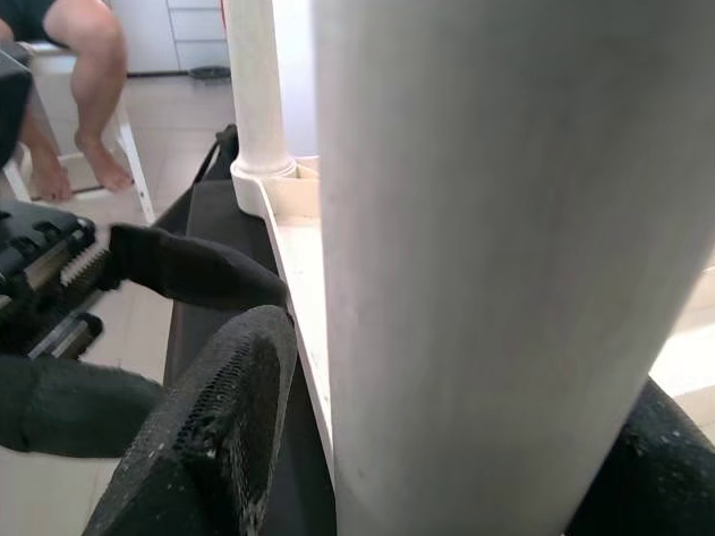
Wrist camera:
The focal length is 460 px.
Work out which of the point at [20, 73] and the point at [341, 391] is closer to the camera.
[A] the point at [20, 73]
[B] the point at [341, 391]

B

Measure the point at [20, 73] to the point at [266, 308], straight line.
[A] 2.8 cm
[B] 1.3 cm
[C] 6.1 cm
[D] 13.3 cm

D

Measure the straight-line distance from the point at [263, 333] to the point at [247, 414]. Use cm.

1.8 cm.

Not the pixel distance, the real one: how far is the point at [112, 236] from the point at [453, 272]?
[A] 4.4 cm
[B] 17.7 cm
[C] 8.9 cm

B

